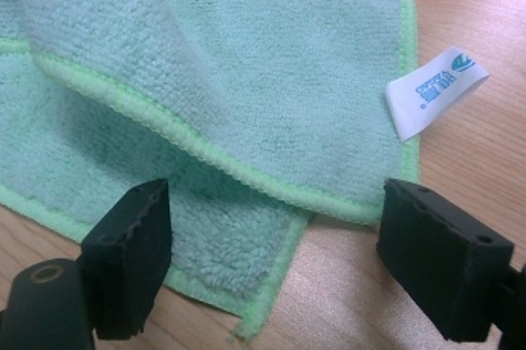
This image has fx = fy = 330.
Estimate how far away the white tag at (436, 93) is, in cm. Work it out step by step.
Real size ≈ 1.6 cm
Endpoints: (421, 67), (446, 110)
Size in pixels = √((446 − 421)² + (110 − 67)²) = 50 px
Distance from the camera = focal length × real size ÷ size in pixels = 330 × 1.6 ÷ 50 = 10.6 cm
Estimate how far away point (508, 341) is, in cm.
6.0
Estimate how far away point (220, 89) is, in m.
0.108
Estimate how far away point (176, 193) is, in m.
0.099
